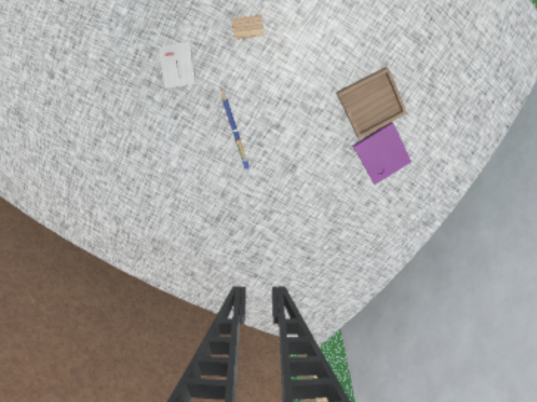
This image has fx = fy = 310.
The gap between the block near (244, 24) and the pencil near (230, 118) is 6.9 cm.
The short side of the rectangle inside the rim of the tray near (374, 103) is 6.3 cm.
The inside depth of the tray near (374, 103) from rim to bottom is 1.0 cm.
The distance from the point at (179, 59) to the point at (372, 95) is 27.0 cm.
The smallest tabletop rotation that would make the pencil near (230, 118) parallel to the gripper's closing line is 74 deg.
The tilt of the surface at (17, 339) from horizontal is 90 deg.
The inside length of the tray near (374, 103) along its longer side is 7.3 cm.
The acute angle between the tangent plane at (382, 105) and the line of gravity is 90 deg.
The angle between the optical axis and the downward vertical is 28 deg.
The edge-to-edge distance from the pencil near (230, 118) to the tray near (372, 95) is 14.7 cm.
